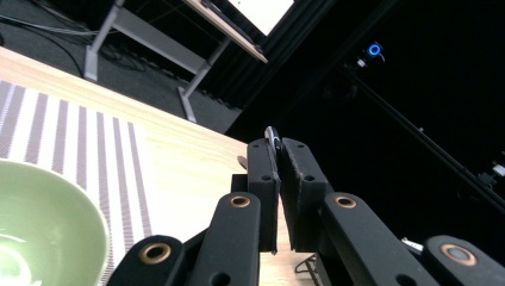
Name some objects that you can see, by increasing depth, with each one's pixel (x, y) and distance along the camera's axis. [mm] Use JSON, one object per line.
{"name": "green bowl", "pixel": [53, 234], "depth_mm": 197}
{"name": "striped placemat", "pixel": [103, 154], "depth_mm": 328}
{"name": "camera with blue light", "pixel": [374, 50], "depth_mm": 1558}
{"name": "black curtain", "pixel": [306, 74], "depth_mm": 1672}
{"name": "desk with metal legs", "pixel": [118, 18], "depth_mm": 1683}
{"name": "black curtain", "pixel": [237, 78], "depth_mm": 2630}

